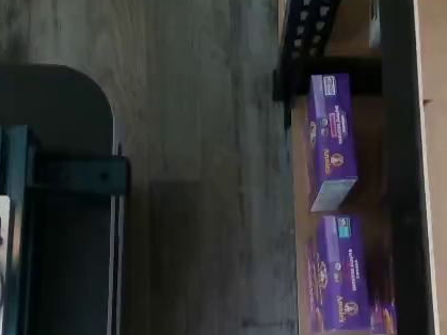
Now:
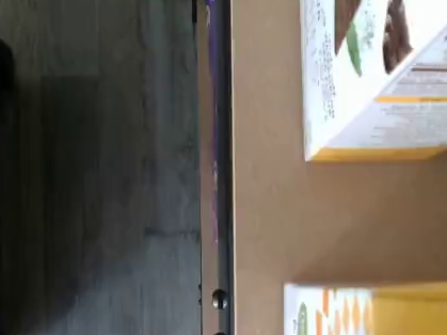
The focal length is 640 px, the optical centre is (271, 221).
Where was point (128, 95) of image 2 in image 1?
[227, 195]
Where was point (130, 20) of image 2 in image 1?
[228, 128]
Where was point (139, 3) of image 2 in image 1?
[236, 113]
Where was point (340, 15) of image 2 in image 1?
out of view
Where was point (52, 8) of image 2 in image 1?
[159, 119]
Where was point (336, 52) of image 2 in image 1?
out of view
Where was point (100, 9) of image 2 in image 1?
[202, 119]
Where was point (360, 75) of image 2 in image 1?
out of view
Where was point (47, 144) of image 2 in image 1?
[154, 242]
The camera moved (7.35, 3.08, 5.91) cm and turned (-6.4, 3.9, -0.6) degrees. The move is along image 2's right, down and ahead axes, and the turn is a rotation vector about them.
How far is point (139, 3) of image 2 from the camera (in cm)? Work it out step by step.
Match in image 1: (236, 113)
Lens distortion: small
Corrected for the turn = (236, 113) rotated by (6.4, -3.9, 0.6) degrees = (192, 36)
Shift in x = 192 - 139 = 53 px
Pixels from centre = 192 - 271 = -79 px
Depth = (focal length * move right - pixels from centre * move ahead) / shift = (640 * 7.35 - (-79) * 5.91) / 53 = (4704 - (-466.89)) / 53 = 5170.89 / 53 = 97.6 cm
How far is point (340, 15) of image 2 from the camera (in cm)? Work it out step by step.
Match in image 1: out of view, so can't triangulate
Depth ≈ 18.8 cm
